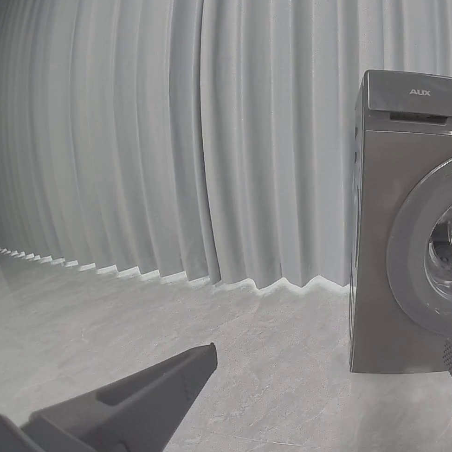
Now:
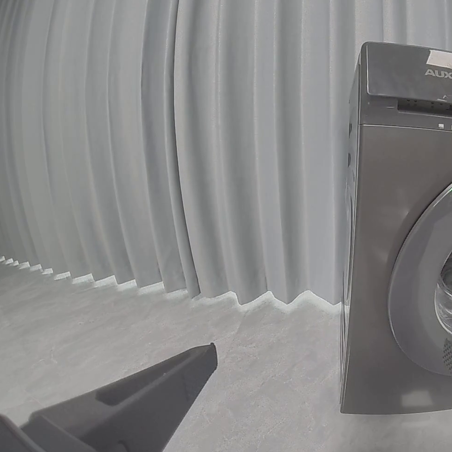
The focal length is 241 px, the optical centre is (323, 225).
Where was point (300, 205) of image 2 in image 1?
[312, 197]
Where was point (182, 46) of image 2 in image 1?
[206, 58]
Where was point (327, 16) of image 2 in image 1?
[335, 33]
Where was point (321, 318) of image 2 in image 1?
[332, 298]
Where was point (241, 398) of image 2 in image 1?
[263, 364]
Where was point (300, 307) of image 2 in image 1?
[313, 290]
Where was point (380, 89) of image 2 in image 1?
[377, 105]
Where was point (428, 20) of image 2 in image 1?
[423, 33]
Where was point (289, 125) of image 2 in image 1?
[303, 128]
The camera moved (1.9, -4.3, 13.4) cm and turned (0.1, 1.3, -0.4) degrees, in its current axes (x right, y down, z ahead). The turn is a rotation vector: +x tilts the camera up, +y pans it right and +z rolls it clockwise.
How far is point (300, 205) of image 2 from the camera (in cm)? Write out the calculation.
In image 1: (312, 197)
Lens distortion: small
Without the rotation = (312, 197) rotated by (-0.1, -1.3, 0.4) degrees = (307, 197)
Disparity in y = 197 − 205 = -8 px, too small to triangulate
Depth ≈ 92.9 cm
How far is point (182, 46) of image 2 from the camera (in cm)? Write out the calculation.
In image 1: (206, 58)
Lens distortion: too large to triangulate
Depth ≈ 67.6 cm
